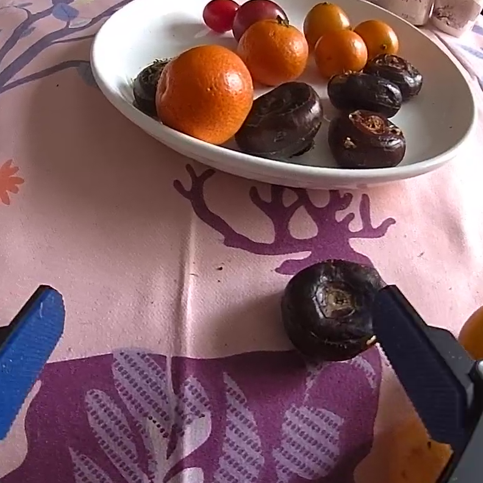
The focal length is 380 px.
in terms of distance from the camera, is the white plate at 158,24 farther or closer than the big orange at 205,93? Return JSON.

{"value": "farther"}

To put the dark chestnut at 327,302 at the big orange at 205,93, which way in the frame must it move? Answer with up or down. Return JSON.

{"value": "up"}

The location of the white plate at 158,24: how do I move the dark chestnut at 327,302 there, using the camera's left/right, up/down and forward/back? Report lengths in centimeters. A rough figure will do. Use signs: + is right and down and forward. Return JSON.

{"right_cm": -8, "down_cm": -17, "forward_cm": 15}

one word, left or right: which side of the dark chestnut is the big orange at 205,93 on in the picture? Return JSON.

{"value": "left"}

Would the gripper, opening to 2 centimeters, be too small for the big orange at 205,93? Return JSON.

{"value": true}

